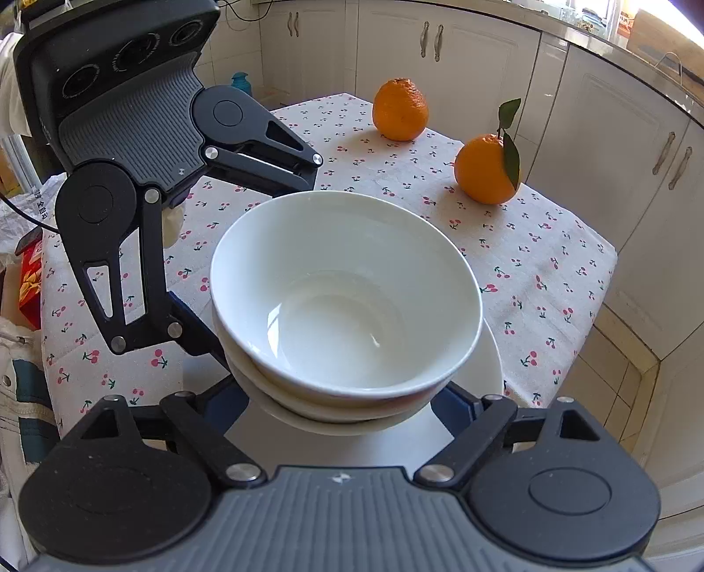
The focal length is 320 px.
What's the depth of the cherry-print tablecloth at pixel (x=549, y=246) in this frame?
about 12.0 inches
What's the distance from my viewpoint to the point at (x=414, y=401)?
about 3.8 inches
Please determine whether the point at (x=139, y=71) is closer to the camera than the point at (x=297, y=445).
yes
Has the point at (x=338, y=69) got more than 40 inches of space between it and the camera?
yes
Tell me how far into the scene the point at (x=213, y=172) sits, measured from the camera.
about 6.5 inches
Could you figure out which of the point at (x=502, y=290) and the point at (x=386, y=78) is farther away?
the point at (x=386, y=78)
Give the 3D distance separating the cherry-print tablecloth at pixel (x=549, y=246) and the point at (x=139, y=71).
about 15.2 inches
